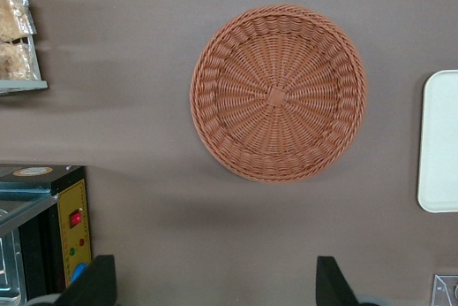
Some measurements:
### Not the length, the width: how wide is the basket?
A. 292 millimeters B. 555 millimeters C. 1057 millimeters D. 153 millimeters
A

